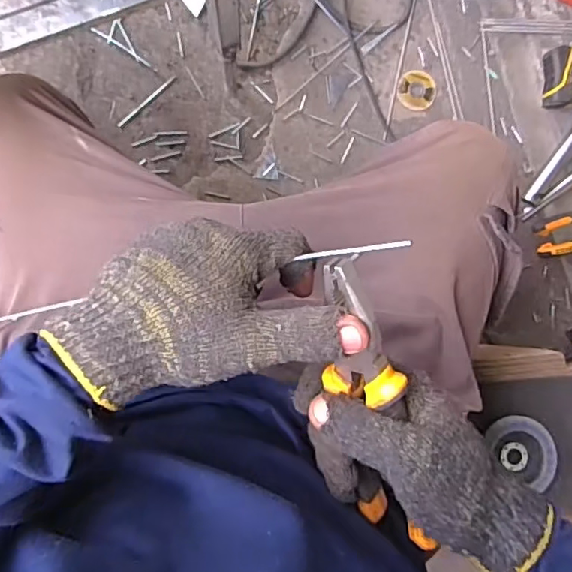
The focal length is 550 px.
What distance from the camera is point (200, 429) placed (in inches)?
15.38

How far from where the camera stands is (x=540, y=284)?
893 mm

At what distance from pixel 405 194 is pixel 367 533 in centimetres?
28.7

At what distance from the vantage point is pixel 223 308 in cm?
29.4

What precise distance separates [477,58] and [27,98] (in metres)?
0.675

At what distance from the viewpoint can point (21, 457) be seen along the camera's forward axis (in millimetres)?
272

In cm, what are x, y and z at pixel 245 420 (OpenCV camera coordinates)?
(-2.9, 9.3, 40.8)

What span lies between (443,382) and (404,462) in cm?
19.0

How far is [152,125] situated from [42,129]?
337 mm

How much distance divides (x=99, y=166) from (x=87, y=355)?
277mm

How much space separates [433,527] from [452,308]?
21.6 cm

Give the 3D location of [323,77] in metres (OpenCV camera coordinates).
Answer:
(0.059, -0.329, 0.834)

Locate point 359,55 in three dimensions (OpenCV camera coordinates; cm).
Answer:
(11.4, -36.7, 83.6)

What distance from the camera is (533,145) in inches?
33.24

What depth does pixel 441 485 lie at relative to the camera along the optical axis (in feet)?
0.972

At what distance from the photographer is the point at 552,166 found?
0.775m

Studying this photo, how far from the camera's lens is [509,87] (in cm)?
84.7

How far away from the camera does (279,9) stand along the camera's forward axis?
2.703ft
